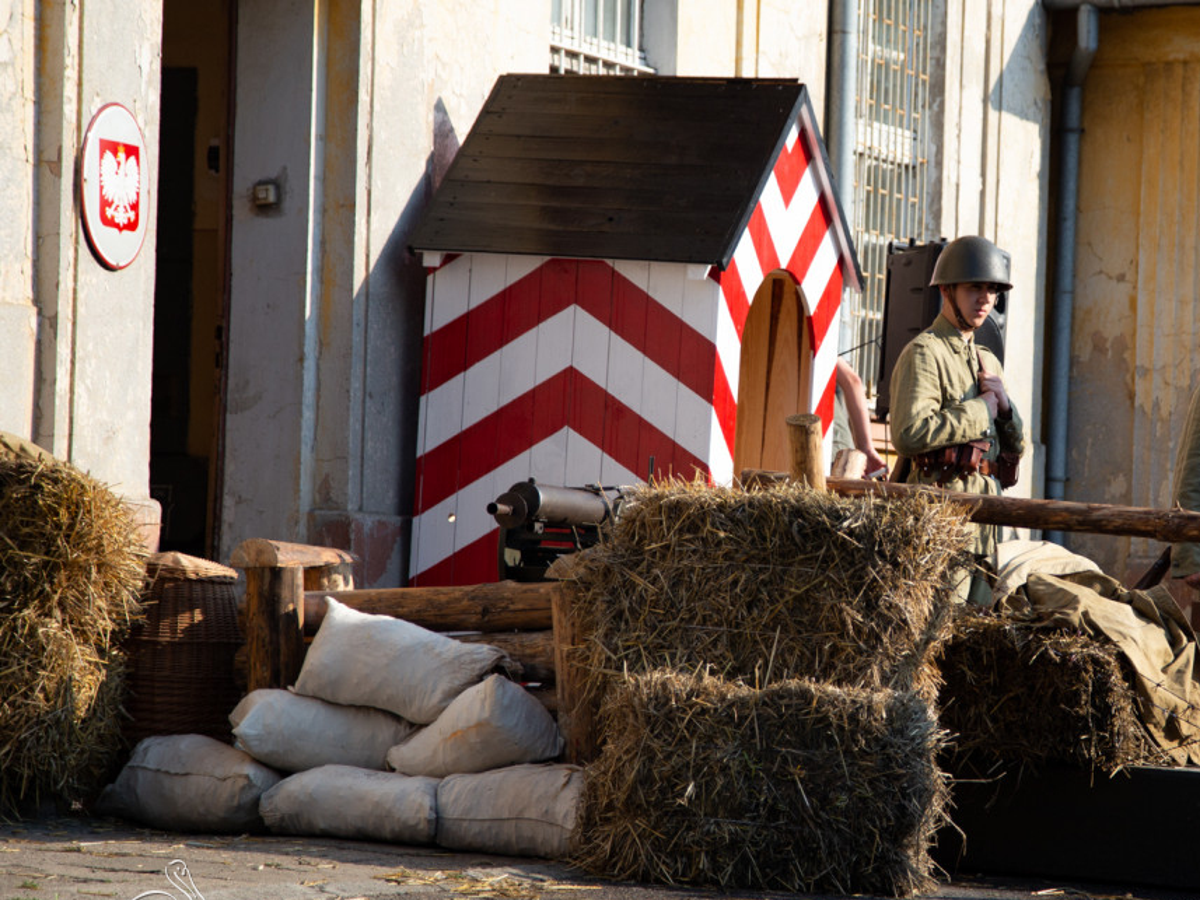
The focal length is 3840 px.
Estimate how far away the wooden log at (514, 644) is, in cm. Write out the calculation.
Opposite edges: (449, 635), (552, 633)
Actual size ≈ 31.9 cm
Apparent size = √((552 - 449)² + (635 - 633)²) = 103 px
Depth = focal length × actual size / apparent size = 3840 × 31.9 / 103 = 1189.3 cm
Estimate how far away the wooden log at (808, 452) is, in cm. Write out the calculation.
Opposite edges: (803, 413), (809, 487)
Actual size ≈ 22.5 cm
Apparent size = √((809 - 803)² + (487 - 413)²) = 74 px
Depth = focal length × actual size / apparent size = 3840 × 22.5 / 74 = 1167.6 cm
